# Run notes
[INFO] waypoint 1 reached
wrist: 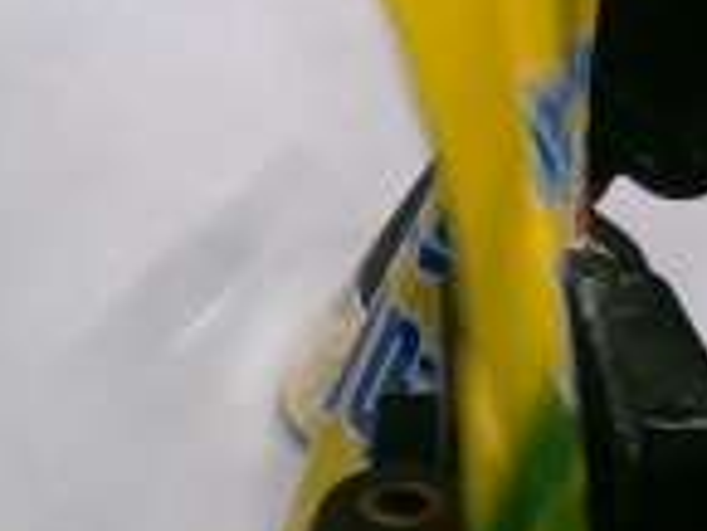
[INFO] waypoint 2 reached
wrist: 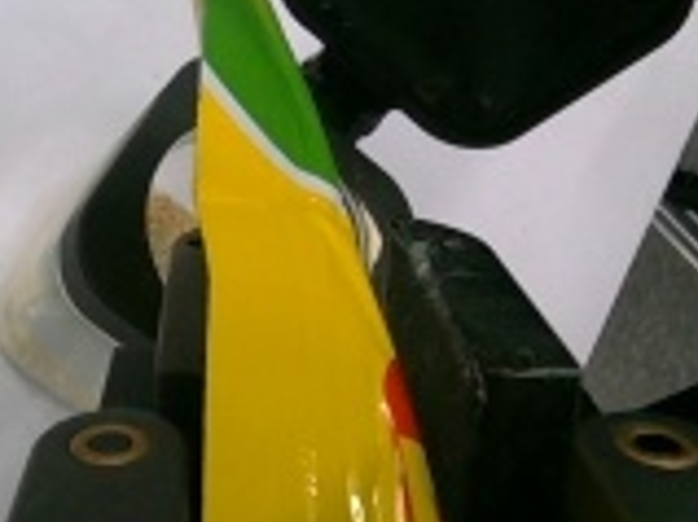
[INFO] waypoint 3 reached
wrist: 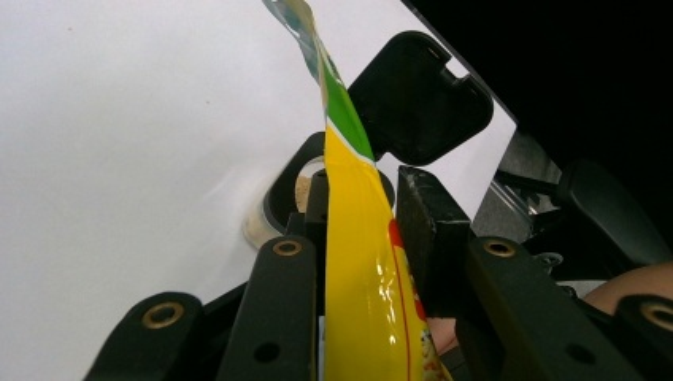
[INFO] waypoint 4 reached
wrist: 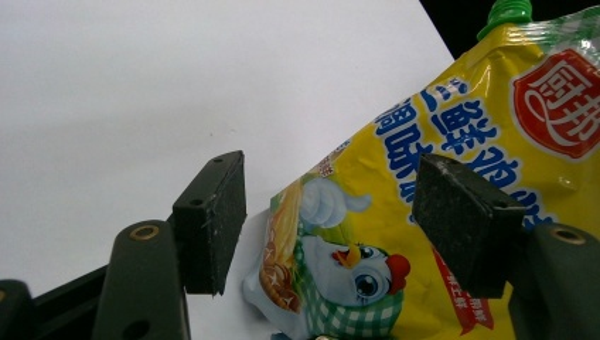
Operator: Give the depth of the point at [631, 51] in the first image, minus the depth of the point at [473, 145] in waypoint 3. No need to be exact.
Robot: -0.12 m.
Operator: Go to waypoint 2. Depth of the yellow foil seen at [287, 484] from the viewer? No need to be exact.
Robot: Approx. 0.08 m.
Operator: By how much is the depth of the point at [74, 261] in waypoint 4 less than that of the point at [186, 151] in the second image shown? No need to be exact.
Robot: 0.06 m.
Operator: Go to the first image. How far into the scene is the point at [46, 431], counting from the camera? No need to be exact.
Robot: Approx. 0.29 m.
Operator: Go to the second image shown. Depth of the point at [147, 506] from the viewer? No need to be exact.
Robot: Approx. 0.07 m.
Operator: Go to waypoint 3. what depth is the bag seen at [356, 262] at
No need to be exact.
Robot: Approx. 0.08 m.
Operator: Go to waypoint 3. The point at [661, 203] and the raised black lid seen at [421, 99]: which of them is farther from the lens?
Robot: The point at [661, 203].
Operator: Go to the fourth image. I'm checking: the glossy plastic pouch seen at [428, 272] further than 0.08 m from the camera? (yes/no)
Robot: Yes.
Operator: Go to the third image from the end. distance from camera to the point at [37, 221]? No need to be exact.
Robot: Approx. 0.27 m.
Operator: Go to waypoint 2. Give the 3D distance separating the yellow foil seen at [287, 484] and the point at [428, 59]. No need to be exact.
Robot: Approx. 0.17 m.
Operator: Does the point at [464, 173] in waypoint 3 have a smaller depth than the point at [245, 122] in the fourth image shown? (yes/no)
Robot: No.
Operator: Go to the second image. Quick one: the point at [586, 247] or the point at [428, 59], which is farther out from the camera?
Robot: The point at [586, 247].
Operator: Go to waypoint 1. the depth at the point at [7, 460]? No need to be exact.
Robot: Approx. 0.29 m.
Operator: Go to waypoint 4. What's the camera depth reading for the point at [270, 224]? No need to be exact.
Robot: Approx. 0.19 m.
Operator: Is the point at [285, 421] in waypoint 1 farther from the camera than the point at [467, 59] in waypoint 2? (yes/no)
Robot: Yes.
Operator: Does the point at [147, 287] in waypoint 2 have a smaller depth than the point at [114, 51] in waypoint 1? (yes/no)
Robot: Yes.
